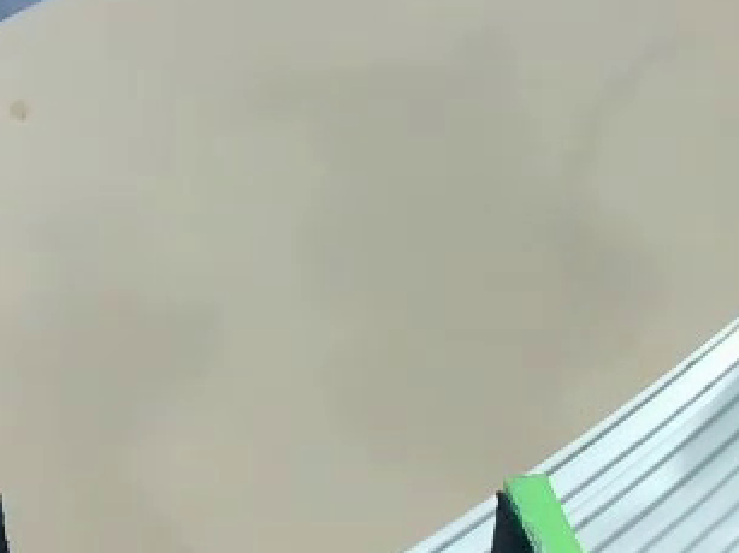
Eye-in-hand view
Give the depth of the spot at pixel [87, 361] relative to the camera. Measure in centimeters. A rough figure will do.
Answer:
67 centimeters.
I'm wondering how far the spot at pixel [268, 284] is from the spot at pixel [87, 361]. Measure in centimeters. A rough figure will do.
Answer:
About 16 centimeters.
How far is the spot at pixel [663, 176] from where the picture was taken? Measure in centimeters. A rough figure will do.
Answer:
78 centimeters from the camera.
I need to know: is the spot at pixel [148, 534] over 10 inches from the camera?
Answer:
yep
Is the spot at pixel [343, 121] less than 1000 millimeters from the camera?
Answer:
yep
